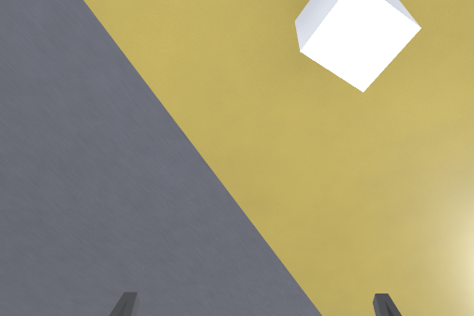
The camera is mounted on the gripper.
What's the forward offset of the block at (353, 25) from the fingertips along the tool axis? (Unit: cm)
Around 6.9 centimetres
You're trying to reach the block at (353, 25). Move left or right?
Right
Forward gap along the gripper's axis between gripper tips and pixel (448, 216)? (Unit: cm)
Around 10.0 centimetres
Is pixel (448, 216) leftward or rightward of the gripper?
Right
